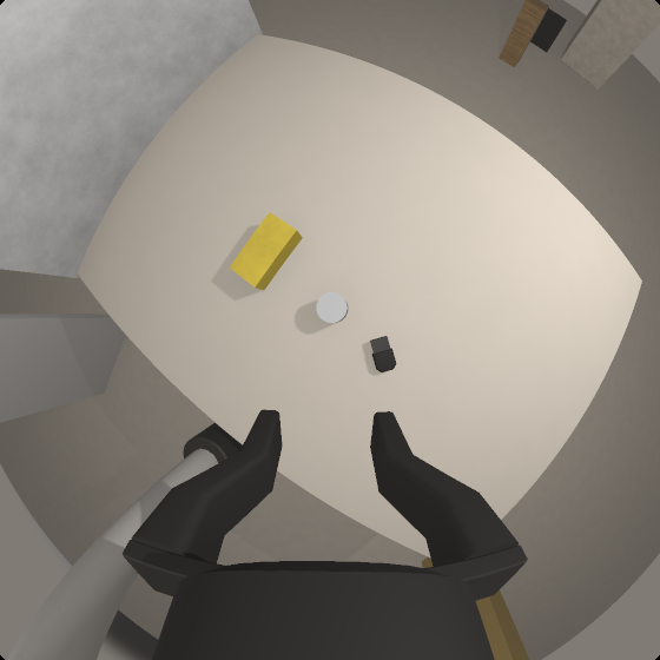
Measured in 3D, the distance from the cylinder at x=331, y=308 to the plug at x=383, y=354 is 91 mm.
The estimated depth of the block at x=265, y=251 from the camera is 361 mm.
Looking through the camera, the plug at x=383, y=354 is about 372 mm away.
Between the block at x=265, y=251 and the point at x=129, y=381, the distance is 1494 mm.
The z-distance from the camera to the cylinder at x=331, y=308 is 358 mm.
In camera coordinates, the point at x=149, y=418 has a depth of 1335 mm.
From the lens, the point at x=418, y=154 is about 369 mm away.
